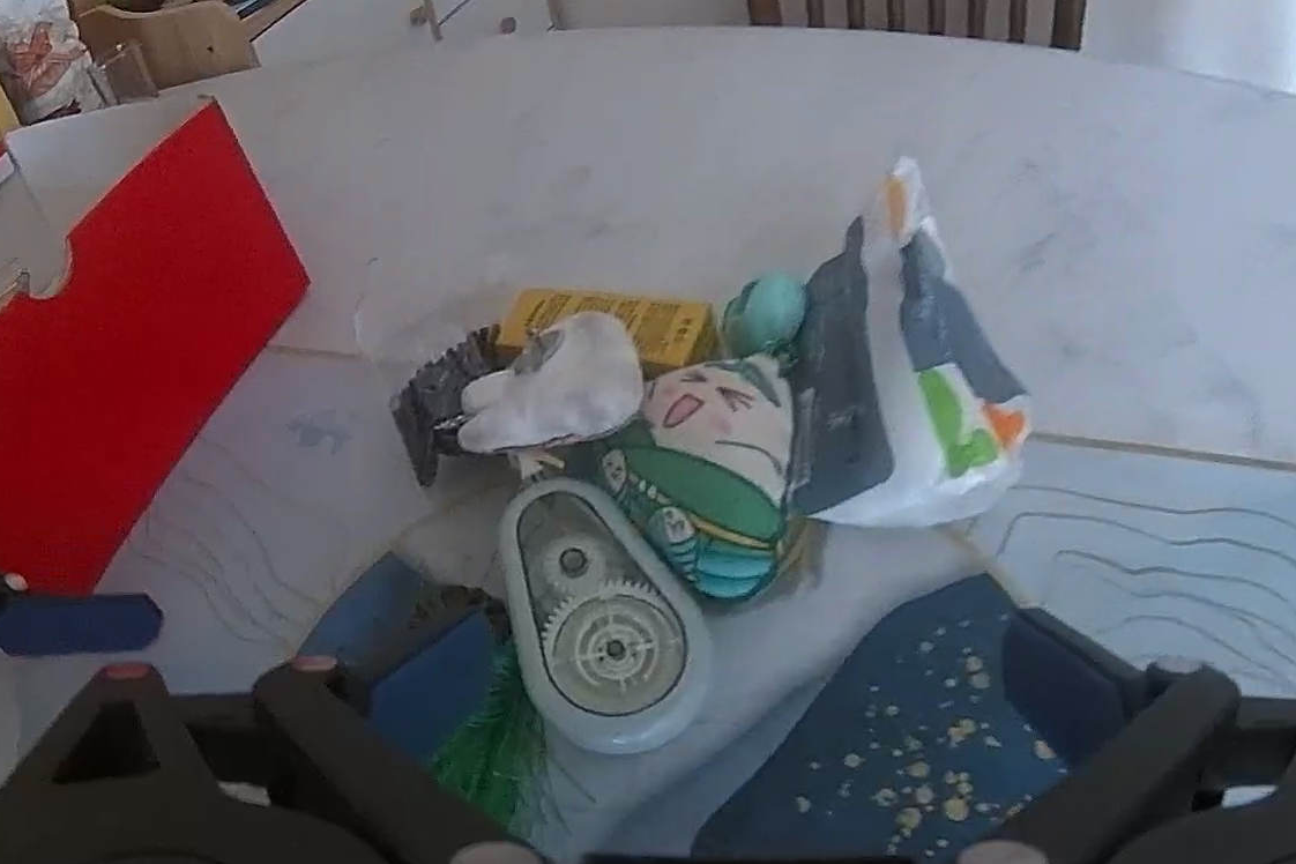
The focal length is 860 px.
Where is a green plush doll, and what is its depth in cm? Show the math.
Pixel: (714, 474)
Endpoints: (647, 537), (792, 406)
Apparent size = sqrt((792 - 647)^2 + (537 - 406)^2) = 195 px
Physical size ≈ 5.4 cm
Distance = focal length * physical size / apparent size = 860 * 5.4 / 195 = 23.8 cm
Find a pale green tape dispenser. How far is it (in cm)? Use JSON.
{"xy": [598, 624], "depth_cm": 22.4}
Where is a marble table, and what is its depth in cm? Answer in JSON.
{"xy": [1234, 277], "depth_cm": 31.4}
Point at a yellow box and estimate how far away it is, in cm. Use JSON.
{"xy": [675, 333], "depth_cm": 27.9}
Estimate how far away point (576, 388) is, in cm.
23.6
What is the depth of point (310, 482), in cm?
29.5
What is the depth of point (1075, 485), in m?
0.26
